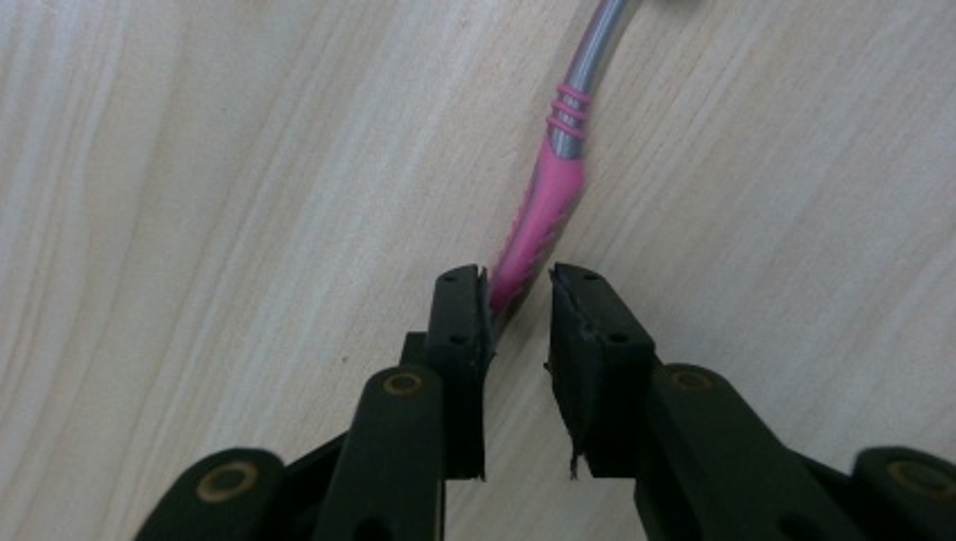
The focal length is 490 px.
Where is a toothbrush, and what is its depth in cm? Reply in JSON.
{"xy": [555, 185], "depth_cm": 11.2}
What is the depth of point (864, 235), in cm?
10.9
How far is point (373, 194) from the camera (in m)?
0.123
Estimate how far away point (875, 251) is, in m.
0.110
